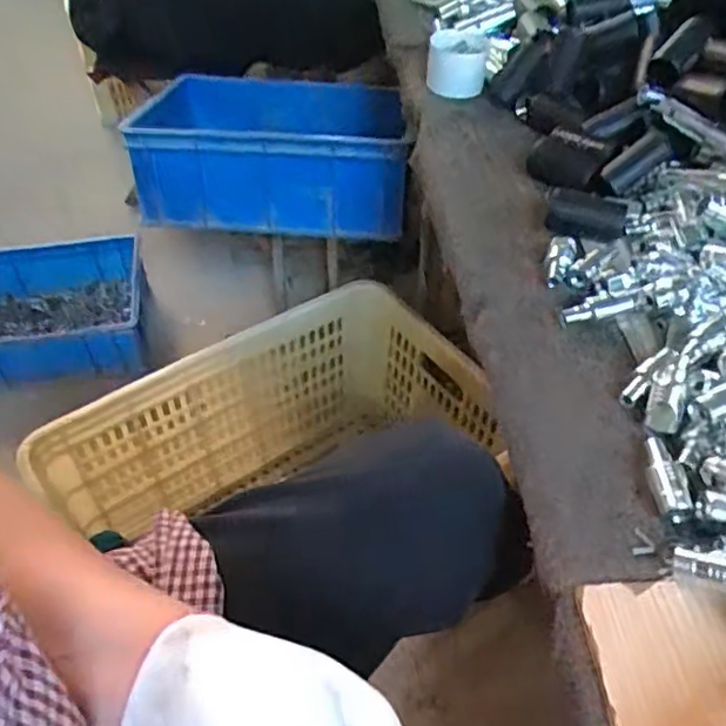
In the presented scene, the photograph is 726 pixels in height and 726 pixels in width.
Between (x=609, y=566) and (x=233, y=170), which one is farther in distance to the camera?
(x=233, y=170)

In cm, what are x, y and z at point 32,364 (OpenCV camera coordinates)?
(-54.6, 0.3, 112.0)

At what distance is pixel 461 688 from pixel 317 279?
827 mm

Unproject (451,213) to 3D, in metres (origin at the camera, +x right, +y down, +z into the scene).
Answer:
(0.082, -0.139, 0.630)

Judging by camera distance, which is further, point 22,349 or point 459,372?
point 22,349

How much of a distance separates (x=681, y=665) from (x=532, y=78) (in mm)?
591

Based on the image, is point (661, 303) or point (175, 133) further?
point (175, 133)

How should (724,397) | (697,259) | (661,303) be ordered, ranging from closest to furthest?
(724,397)
(661,303)
(697,259)

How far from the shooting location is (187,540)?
41.8 cm

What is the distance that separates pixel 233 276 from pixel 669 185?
98.0 centimetres

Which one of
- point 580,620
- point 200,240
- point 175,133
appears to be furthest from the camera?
point 200,240

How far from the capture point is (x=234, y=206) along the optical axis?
91.6cm

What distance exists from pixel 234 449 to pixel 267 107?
1.628 ft

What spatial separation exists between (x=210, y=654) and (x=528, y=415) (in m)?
0.27

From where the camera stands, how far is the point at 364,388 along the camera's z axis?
1095 millimetres

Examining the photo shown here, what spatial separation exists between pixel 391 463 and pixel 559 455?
0.11 m

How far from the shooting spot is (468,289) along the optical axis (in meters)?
0.54

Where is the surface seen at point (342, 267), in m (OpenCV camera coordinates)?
(-0.042, -0.194, 1.373)

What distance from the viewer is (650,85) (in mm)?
643

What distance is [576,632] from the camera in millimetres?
355

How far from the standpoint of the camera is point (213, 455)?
1.00 metres

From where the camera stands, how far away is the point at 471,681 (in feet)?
2.83

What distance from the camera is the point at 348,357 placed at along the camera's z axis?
1045 mm
